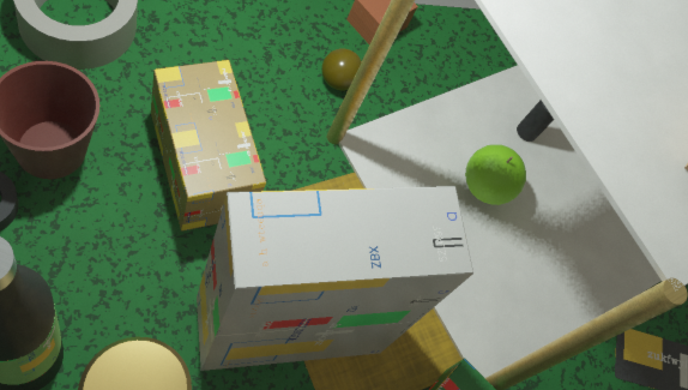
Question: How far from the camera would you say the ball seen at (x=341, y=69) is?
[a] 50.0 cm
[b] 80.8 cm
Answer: b

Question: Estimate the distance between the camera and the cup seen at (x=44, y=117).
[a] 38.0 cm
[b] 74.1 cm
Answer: b

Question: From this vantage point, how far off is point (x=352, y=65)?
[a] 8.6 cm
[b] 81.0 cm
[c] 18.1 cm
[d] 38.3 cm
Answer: b

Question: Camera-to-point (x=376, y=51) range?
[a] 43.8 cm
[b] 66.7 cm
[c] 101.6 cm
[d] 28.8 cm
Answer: b

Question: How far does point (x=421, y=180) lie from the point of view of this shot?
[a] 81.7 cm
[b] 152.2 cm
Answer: a

